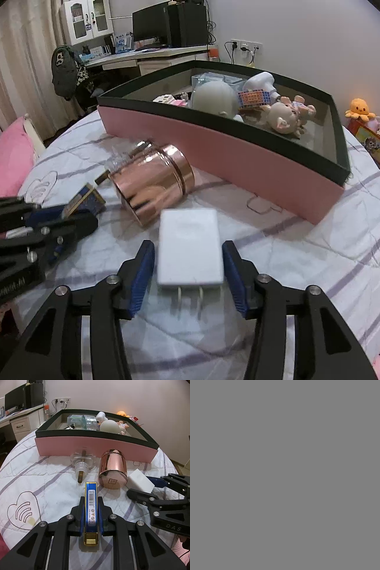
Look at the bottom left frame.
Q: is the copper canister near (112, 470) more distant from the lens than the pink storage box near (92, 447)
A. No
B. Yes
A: A.
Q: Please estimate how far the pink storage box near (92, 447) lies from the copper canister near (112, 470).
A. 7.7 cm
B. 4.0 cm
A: A.
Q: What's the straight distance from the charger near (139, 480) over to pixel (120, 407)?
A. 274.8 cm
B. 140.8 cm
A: B.
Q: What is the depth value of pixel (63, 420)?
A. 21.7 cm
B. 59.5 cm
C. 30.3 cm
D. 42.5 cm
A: C.
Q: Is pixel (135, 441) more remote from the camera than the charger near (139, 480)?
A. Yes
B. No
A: A.
